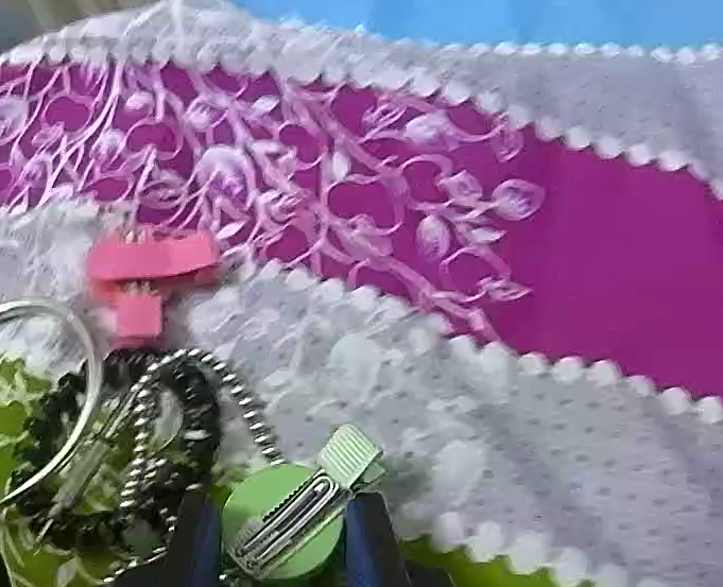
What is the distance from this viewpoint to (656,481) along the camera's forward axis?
0.394ft

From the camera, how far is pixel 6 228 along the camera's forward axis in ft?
0.598

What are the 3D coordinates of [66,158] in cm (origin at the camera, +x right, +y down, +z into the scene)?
(-9.5, -4.6, 19.6)

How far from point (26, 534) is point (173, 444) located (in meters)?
0.044

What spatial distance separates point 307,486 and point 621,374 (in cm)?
7.3

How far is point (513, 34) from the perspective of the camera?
20.5 cm

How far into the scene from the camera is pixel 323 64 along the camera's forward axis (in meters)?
0.180

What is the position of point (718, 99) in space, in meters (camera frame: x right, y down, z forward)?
(0.108, -0.059, 0.169)

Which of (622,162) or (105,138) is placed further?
(105,138)

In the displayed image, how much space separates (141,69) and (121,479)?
0.451ft

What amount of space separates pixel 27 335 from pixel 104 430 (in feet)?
0.132

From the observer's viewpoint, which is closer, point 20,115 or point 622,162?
point 622,162

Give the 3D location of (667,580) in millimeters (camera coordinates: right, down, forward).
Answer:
(61, 53, 108)

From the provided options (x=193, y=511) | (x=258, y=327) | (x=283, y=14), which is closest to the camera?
(x=193, y=511)

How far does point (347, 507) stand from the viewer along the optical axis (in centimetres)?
11.8

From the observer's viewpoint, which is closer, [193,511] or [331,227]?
[193,511]

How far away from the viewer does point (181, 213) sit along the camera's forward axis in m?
0.183

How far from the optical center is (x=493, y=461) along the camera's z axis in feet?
0.423

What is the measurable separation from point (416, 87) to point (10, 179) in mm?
142

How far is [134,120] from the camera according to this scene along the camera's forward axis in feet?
0.652

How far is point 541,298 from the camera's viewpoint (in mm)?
151

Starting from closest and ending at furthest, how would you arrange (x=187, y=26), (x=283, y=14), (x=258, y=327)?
(x=258, y=327), (x=187, y=26), (x=283, y=14)

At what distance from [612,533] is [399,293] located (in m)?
0.074
